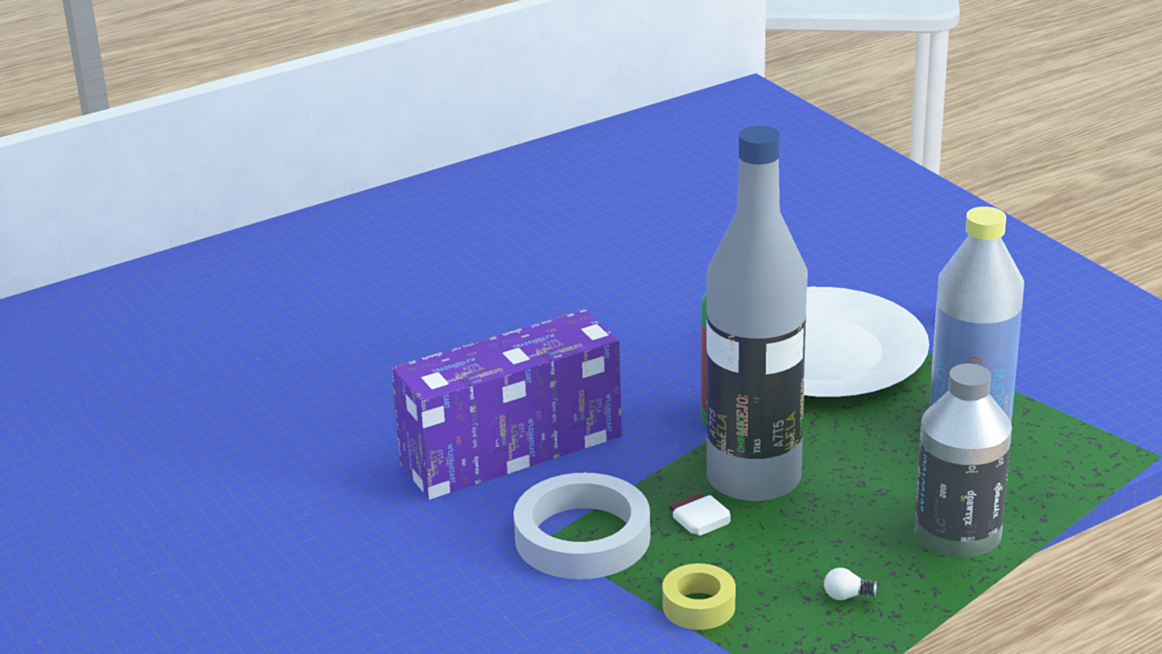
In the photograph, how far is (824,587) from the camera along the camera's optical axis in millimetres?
1510

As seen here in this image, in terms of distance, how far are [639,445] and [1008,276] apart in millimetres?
328

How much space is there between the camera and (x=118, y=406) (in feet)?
5.796

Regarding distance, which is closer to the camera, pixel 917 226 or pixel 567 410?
pixel 567 410

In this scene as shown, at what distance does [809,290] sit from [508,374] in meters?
0.376

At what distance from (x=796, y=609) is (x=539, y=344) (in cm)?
31.0

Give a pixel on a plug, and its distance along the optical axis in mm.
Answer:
(700,514), 1592 mm

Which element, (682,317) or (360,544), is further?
(682,317)

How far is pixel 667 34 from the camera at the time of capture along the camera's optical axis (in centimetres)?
222.9

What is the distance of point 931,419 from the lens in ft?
4.986

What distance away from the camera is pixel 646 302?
1.890m

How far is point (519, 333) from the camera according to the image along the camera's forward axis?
5.473 ft

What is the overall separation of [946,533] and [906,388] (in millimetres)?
234

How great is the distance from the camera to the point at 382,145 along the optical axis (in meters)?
2.090

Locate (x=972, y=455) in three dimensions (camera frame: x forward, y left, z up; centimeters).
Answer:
(150.2, -28.6, -9.4)

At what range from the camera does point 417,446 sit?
1.624m

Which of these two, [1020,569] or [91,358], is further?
[1020,569]

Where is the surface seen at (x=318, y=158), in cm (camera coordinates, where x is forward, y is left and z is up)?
(205.5, 26.3, 16.9)
